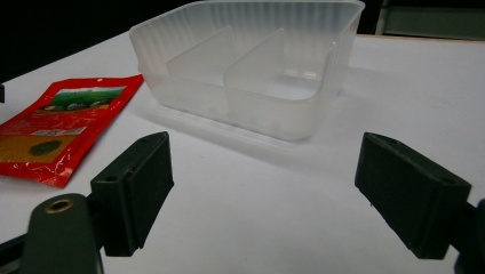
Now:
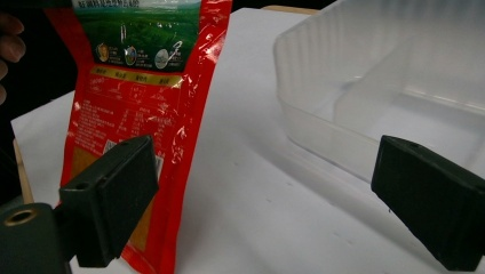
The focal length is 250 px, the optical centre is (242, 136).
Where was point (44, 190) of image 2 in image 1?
out of view
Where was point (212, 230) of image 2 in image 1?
[95, 163]
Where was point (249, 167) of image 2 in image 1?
[128, 125]
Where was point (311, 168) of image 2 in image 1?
[171, 117]
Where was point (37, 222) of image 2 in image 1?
on the gripper
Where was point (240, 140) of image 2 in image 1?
[124, 111]
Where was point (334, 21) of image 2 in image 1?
[181, 22]
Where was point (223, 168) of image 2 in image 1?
[108, 129]
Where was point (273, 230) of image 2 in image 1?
hidden
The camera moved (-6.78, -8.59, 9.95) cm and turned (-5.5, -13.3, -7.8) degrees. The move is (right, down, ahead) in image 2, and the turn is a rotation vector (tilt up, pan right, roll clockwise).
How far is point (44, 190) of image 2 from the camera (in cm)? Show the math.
Match in image 1: out of view, so can't triangulate
Depth by eye ≈ 25.7 cm
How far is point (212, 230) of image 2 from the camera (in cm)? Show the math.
Match in image 1: (95, 163)
Lens distortion: small
Without the rotation = (95, 163) rotated by (5.5, 13.3, 7.8) degrees = (164, 123)
Shift in y = 123 − 230 = -107 px
Pixels from centre = 123 − 136 = -13 px
Depth = (focal length × move down − pixels from centre × move ahead) ÷ shift = (250 × (-8.59) − (-13) × 9.95) ÷ (-107) = (-2147.5 − (-129.35)) ÷ (-107) = -2018.15 ÷ (-107) = 18.9 cm
